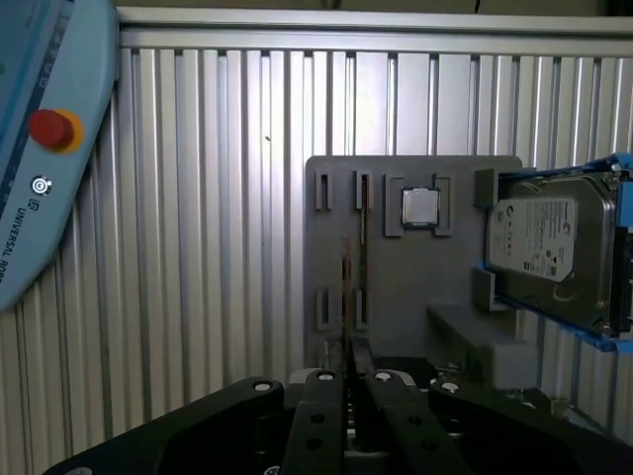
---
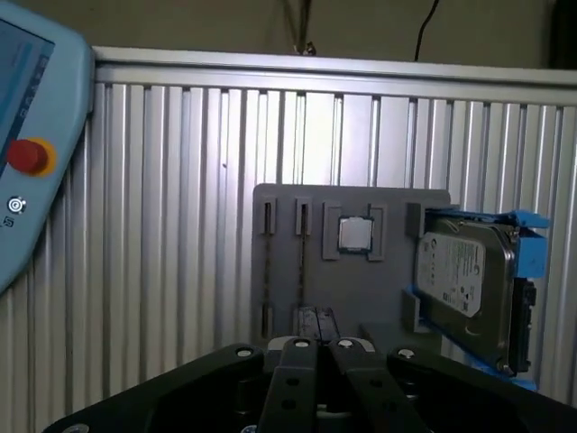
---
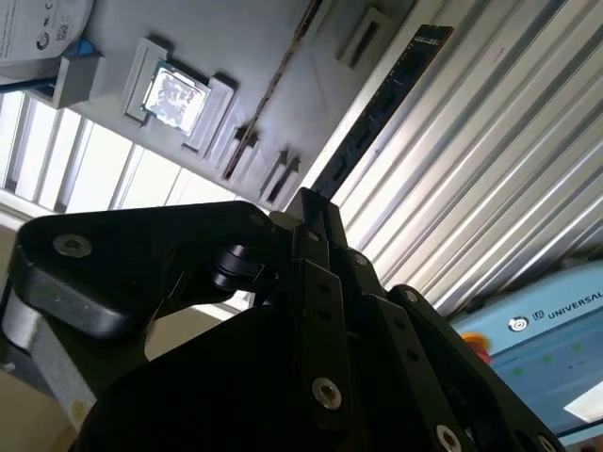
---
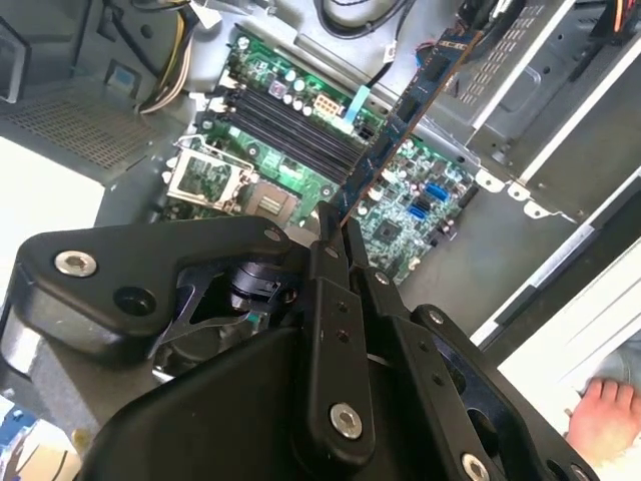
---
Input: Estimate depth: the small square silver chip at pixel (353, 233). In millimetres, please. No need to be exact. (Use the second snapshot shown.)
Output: About 360 mm
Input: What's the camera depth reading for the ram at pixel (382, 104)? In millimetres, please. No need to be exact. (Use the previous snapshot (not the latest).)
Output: About 148 mm
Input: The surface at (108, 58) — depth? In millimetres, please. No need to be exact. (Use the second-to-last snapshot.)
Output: About 245 mm
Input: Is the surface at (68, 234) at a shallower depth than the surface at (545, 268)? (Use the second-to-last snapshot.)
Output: Yes
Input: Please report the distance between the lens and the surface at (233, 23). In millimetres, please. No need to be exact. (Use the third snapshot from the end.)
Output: About 1116 mm
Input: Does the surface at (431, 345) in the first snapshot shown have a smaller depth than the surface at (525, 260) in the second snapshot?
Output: No
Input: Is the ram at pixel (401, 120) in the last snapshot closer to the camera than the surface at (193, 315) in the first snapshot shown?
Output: Yes
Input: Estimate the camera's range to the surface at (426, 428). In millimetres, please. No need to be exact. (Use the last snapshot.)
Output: About 68 mm
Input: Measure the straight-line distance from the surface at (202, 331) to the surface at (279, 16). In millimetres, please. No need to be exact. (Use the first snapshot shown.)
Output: About 305 mm
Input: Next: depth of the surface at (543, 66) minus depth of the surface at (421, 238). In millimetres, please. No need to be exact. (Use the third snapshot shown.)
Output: About -67 mm
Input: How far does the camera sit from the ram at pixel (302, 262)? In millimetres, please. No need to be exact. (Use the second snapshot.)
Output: About 369 mm
